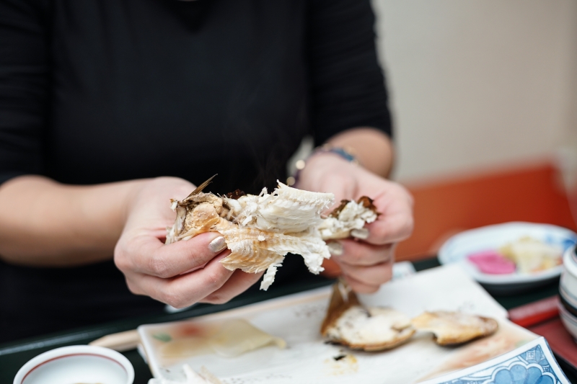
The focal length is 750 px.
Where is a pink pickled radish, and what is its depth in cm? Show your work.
Position in the image: (492, 262)
Endpoints: (467, 256), (515, 268)
Apparent size = √((515 - 467)² + (268 - 256)²) = 49 px
Real size ≈ 4.7 cm
Depth = focal length · real size / apparent size = 750 · 4.7 / 49 = 71.9 cm
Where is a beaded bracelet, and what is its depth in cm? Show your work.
Position in the image: (322, 150)
Endpoints: (286, 179), (350, 149)
Apparent size = √((350 - 286)² + (179 - 149)²) = 71 px
Real size ≈ 6.5 cm
Depth = focal length · real size / apparent size = 750 · 6.5 / 71 = 68.7 cm
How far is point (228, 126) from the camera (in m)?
0.708
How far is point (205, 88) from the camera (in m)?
0.698
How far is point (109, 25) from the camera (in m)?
0.668
